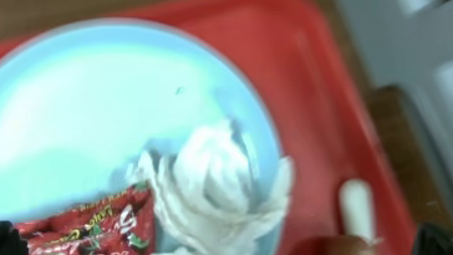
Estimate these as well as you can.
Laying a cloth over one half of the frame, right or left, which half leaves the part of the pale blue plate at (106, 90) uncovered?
right
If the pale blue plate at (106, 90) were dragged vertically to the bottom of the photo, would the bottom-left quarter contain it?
yes
